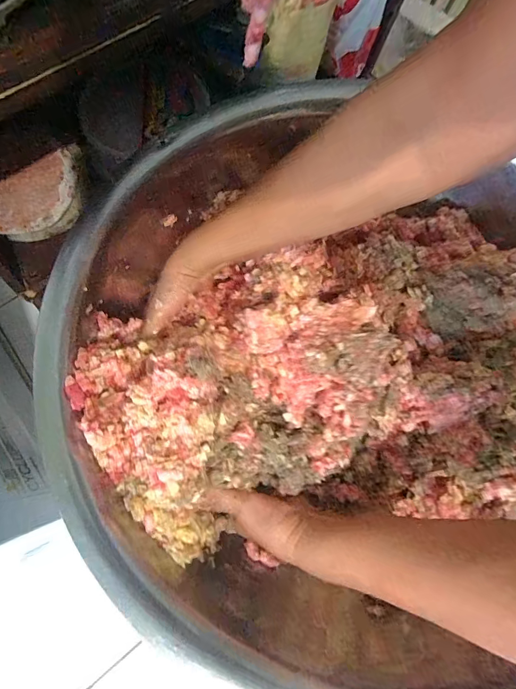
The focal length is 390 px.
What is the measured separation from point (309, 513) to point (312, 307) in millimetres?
190

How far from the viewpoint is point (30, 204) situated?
1.543 ft

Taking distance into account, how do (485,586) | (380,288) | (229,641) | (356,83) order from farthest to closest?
(356,83) > (380,288) > (229,641) > (485,586)

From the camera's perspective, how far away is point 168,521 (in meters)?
0.354

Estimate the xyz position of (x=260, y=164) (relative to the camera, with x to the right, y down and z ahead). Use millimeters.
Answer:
(-5, -241, 507)

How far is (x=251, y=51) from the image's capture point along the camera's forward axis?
0.703 ft

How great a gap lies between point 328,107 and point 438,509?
0.478 meters

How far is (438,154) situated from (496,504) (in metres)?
0.351

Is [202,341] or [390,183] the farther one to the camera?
[202,341]

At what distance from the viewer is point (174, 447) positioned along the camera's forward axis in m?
0.334

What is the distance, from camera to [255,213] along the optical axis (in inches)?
13.73

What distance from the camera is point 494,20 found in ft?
0.765

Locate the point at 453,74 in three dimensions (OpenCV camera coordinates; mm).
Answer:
(113, -166, 255)

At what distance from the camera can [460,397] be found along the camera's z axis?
0.382m

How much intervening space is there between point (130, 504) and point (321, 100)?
19.45 inches

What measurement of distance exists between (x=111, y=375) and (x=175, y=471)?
0.118m

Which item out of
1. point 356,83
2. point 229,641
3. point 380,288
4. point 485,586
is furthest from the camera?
point 356,83

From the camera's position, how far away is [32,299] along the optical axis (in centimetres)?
51.3

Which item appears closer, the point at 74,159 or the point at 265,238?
the point at 265,238

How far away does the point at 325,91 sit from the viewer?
47.1cm

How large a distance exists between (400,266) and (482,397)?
0.134 metres

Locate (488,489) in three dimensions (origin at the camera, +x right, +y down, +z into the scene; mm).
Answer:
(217, 140, 453)

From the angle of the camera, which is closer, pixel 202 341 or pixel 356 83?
pixel 202 341
